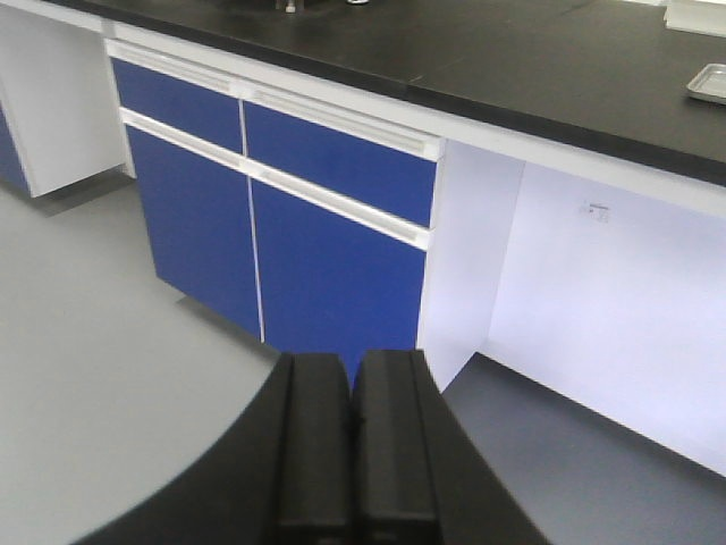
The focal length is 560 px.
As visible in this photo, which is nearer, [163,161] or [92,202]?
[163,161]

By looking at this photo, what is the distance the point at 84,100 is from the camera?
5.984 ft

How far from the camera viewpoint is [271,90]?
0.898 m

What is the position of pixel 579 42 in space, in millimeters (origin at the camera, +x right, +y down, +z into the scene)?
(351, -324, 880)

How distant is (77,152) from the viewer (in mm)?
1880

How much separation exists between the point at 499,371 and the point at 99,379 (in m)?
0.928

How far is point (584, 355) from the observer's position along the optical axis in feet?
3.792

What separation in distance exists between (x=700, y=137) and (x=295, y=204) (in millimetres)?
615

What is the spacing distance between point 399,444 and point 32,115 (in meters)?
1.957

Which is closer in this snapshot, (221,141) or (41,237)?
(221,141)

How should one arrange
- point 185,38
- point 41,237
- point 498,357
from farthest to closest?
1. point 41,237
2. point 498,357
3. point 185,38

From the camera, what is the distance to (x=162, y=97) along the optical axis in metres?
1.099

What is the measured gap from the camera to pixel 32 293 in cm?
153.5

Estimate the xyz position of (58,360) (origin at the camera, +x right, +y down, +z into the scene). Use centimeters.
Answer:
(-69.9, 26.1, 132.2)

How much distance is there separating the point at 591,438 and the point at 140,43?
1.194 metres

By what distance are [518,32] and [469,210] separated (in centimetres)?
30.6

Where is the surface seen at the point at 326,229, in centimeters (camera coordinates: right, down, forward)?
(-4.9, -3.4, 96.3)

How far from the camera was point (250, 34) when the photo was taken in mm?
891

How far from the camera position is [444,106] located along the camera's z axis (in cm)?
68.9

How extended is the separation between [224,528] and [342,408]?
34 millimetres

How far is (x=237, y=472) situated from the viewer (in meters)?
0.074

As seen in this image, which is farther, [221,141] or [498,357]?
[498,357]

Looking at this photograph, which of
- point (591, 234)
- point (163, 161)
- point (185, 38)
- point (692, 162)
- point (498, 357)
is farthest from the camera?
point (498, 357)
